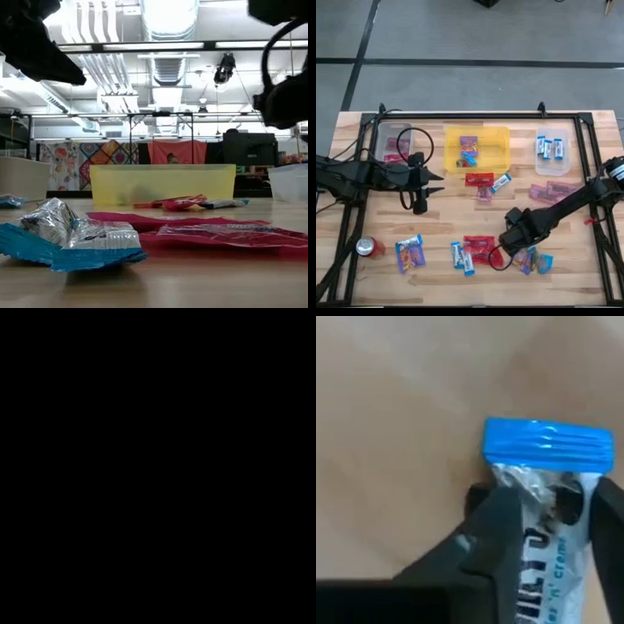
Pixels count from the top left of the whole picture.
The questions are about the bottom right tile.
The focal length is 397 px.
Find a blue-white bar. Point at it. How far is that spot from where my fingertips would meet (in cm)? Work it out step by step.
Where the fingertips would meet: at (565, 501), depth ≈ 10.9 cm
Blue-white bar: at (546, 465), depth ≈ 9.7 cm
Ahead = object depth − fingertip depth = 9.7 − 10.9 = -1.2 cm
Right of the fingertips ≈ -0.6 cm
Down from the fingertips ≈ -1.1 cm
Straight-line distance = √(ahead² + right² + down²) = √((-1.2)² + (-0.6)² + (-1.1)²) = 1.7 cm
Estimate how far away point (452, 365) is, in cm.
10.2
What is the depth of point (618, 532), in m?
0.084
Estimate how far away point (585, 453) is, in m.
0.097
